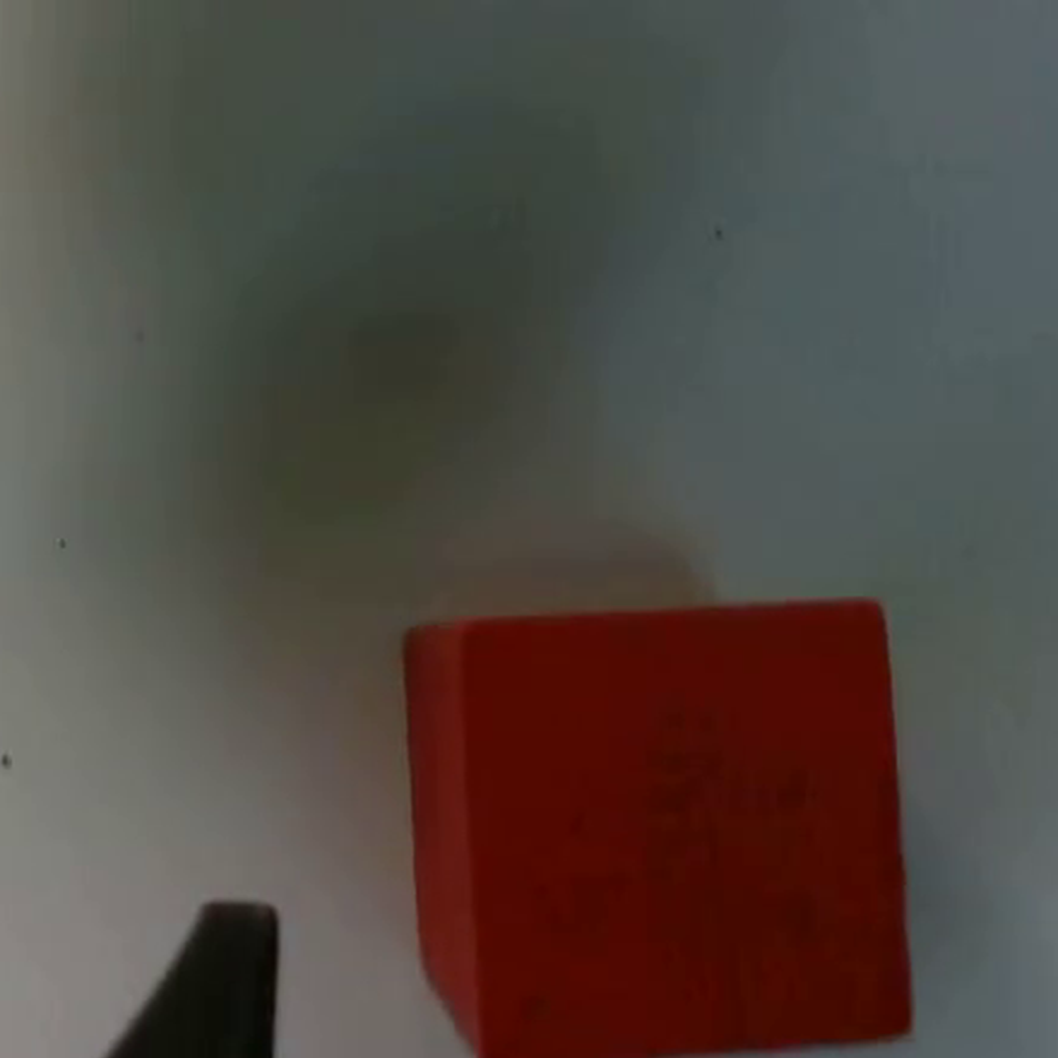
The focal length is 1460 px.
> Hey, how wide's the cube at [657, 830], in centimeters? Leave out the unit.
6.2
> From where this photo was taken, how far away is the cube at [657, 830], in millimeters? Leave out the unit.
162
